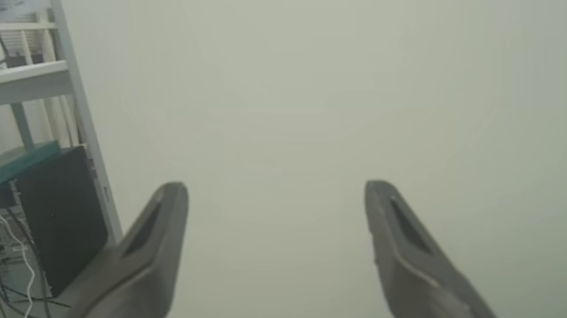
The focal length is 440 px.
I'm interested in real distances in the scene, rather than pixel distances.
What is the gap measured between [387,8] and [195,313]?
0.683m

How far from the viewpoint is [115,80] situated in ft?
2.605

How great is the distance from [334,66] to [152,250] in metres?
0.609

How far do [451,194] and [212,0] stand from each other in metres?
0.469

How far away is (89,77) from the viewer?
812 millimetres

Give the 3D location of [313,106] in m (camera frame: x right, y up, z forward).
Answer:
(0.045, 0.081, 0.689)

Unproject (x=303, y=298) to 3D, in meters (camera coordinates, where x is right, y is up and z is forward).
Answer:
(0.035, -0.254, 0.804)

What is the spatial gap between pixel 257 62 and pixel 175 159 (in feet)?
0.786

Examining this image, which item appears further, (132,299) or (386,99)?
(386,99)

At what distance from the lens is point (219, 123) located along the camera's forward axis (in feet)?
2.464

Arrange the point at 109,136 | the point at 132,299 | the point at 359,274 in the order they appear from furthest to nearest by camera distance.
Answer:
the point at 109,136 > the point at 359,274 > the point at 132,299

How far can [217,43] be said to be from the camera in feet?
2.331

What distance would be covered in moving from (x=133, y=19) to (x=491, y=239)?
67.0 centimetres

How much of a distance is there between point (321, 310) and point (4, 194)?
3.910 feet

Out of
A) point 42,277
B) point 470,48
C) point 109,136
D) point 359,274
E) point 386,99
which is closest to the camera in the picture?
point 470,48

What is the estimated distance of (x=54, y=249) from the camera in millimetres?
1548

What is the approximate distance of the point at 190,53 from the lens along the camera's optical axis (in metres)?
0.731

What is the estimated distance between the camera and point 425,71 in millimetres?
622

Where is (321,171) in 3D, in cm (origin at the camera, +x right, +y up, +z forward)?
(6.0, -2.0, 71.7)

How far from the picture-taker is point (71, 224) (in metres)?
1.624

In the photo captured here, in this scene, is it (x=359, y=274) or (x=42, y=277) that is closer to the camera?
(x=359, y=274)

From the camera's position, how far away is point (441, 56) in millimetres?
611

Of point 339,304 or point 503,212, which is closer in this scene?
point 503,212
